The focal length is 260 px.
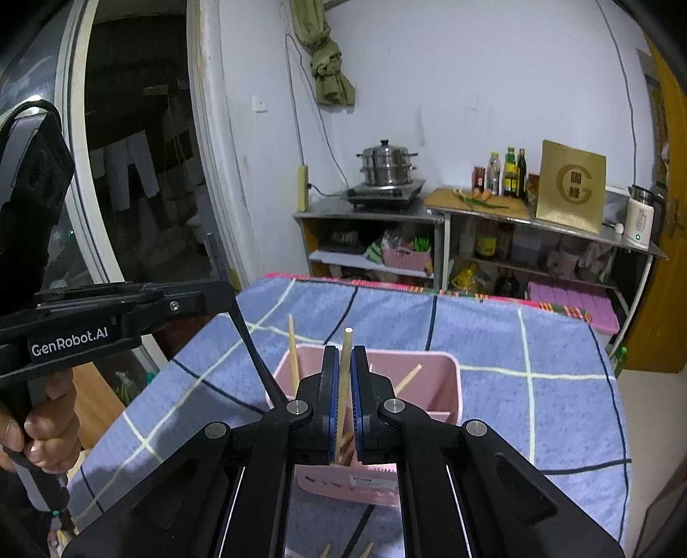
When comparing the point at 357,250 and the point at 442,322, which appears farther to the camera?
the point at 357,250

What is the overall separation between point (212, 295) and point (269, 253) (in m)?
1.158

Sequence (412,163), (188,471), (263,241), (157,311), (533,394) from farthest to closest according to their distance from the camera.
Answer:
(412,163) → (263,241) → (533,394) → (157,311) → (188,471)

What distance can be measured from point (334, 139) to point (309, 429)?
1682 mm

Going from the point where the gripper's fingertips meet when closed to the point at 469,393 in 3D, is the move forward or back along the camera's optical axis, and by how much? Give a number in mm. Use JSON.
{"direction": "forward", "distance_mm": 172}

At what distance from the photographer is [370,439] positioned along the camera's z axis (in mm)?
69

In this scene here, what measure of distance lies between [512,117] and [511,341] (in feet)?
4.064

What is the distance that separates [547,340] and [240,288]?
1.359m

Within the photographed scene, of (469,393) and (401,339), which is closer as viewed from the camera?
(469,393)

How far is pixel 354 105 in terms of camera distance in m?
1.300

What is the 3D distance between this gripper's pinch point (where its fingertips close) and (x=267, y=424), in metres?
0.065

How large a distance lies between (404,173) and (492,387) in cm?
108.4

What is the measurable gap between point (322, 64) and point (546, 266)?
1.609 metres

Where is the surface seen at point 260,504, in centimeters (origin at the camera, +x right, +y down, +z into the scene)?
(-1.8, 4.8, 4.2)

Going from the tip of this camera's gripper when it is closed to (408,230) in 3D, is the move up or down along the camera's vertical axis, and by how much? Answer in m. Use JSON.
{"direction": "up", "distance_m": 0.295}

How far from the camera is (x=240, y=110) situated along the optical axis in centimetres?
88.5

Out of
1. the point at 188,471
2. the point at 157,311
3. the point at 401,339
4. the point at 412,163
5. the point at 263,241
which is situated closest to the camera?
the point at 188,471

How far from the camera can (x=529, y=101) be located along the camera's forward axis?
0.805 metres

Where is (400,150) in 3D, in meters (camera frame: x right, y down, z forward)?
(0.270, -0.636, 1.082)

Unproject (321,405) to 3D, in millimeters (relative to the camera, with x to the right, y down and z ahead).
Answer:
(-7, 38, 80)

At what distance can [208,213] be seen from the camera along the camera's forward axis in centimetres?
162.3

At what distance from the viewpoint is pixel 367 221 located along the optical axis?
136.9 cm

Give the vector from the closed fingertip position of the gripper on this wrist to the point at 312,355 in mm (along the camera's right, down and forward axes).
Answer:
(-27, 25, 105)

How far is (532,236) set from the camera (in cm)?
105.3

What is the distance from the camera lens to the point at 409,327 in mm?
430

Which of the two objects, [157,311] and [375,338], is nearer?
[157,311]

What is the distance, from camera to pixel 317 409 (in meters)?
0.079
